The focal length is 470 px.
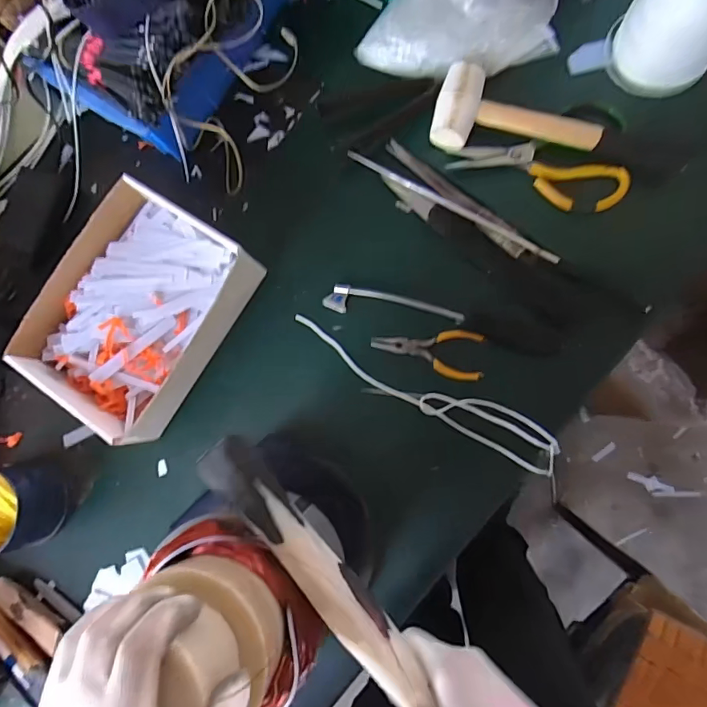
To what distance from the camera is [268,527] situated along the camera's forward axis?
1.120 feet

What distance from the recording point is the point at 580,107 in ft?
1.683

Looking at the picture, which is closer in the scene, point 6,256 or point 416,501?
point 416,501

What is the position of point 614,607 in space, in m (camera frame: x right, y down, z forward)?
(0.409, 0.398, 0.735)

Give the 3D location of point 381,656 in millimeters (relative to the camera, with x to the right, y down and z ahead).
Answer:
(19, 208, 322)

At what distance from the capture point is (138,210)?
21.78 inches

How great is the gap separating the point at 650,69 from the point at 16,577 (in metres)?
0.907

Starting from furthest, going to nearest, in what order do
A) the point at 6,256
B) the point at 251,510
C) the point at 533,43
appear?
the point at 6,256 > the point at 533,43 > the point at 251,510

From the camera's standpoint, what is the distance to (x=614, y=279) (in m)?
0.484

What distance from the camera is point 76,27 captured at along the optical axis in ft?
1.655

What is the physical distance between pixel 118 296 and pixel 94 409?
0.127m

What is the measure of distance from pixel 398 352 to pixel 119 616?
347 mm

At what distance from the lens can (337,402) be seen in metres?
0.518

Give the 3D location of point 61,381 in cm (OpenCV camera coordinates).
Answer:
(-33.2, 3.2, 53.3)

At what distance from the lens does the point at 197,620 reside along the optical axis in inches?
11.36

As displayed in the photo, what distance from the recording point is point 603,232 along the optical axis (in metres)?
0.491

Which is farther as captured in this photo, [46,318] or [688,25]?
[46,318]

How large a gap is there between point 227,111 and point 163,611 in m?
0.565

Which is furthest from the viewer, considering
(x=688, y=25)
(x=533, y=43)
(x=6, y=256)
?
(x=6, y=256)

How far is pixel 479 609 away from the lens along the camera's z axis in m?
0.842

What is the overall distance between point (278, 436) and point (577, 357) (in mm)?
324

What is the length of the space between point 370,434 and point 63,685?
0.329 metres

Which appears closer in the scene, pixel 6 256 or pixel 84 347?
pixel 84 347
